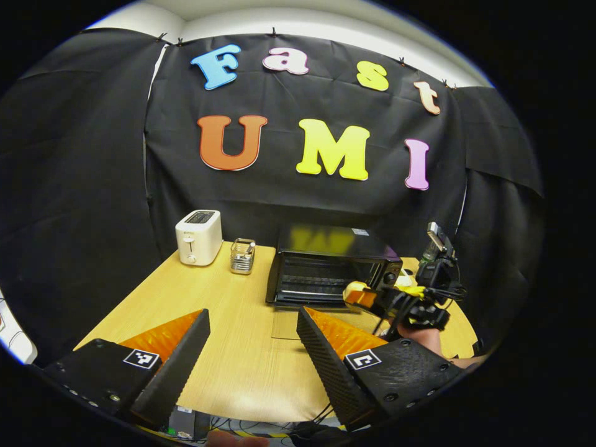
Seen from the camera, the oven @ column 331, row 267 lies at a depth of 652 mm.
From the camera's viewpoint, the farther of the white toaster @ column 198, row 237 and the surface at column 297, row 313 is the white toaster @ column 198, row 237.
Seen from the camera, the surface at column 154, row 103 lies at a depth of 586 mm.
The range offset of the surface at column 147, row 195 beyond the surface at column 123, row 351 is 689 mm.
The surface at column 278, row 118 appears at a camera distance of 799 mm.
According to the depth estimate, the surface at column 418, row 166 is 869 mm from the camera.
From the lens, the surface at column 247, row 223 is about 899 mm away.
